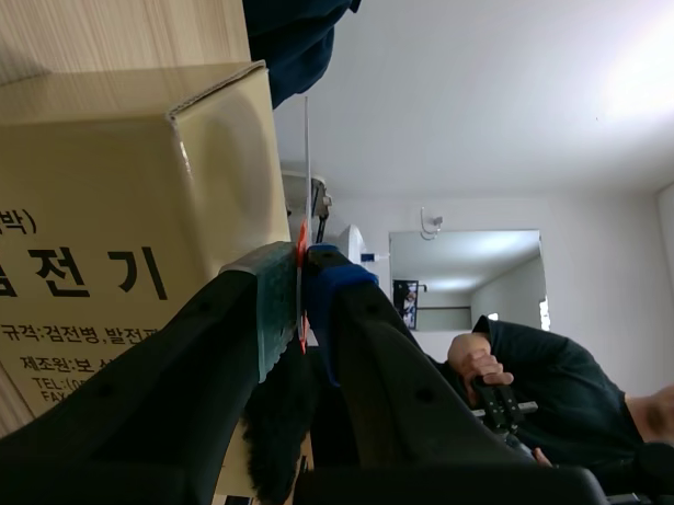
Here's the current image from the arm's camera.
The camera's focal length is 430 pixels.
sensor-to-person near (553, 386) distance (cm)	88.0
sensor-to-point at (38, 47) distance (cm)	19.7
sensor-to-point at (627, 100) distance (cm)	160.2
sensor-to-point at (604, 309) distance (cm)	238.1
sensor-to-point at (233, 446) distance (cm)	17.8
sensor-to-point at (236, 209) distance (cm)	16.0
